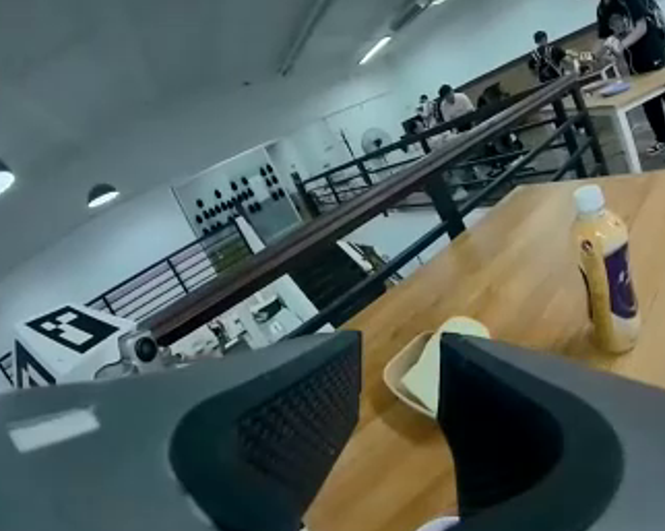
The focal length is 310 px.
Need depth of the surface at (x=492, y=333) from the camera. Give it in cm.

47.3

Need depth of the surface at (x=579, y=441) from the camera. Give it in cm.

4.5

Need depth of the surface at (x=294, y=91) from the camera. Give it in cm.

536.7

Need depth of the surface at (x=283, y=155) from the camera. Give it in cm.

562.8

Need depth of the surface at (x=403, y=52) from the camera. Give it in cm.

480.3

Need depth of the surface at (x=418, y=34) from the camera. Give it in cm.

454.9

